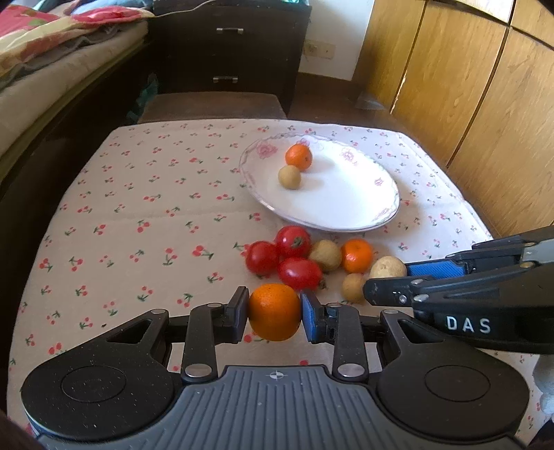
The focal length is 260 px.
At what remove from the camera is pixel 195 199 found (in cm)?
26.8

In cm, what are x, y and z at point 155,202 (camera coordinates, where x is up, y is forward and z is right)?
(3.4, 25.4, -12.9)

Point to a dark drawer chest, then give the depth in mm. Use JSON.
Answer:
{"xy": [228, 45], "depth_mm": 730}

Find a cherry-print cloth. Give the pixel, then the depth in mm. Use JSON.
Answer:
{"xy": [155, 207], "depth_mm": 249}

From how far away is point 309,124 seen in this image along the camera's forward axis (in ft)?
1.418

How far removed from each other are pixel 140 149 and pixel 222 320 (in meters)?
0.322

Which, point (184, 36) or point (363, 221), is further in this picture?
point (184, 36)

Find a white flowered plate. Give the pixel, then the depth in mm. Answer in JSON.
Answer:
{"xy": [346, 207], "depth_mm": 288}

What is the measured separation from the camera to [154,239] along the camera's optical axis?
0.222 m

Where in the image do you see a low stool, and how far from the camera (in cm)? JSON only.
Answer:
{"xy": [211, 107], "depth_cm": 44.5}

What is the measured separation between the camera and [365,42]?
1056 mm

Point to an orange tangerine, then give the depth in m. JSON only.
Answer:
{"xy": [274, 312], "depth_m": 0.132}

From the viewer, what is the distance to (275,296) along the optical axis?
0.136 meters

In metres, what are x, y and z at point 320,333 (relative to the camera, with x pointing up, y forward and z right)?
(-0.041, 0.102, 0.018)

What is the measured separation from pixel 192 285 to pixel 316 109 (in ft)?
3.852

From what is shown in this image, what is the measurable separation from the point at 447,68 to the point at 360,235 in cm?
87.8

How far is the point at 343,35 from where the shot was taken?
1.061m

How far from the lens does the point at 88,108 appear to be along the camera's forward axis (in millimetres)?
332

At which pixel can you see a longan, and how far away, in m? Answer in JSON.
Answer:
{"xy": [325, 255], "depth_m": 0.217}

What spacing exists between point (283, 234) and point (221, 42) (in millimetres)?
867

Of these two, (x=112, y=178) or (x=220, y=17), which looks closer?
(x=112, y=178)

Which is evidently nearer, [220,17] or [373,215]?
[373,215]

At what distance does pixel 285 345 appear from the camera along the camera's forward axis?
0.181m
